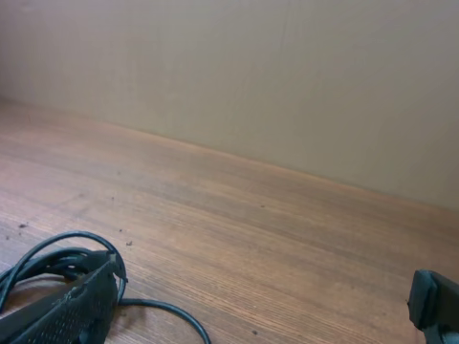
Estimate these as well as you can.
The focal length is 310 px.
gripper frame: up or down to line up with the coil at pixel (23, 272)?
down
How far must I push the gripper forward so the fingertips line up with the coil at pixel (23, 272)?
5.9 inches
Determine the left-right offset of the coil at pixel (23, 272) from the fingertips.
9.2 inches to the left
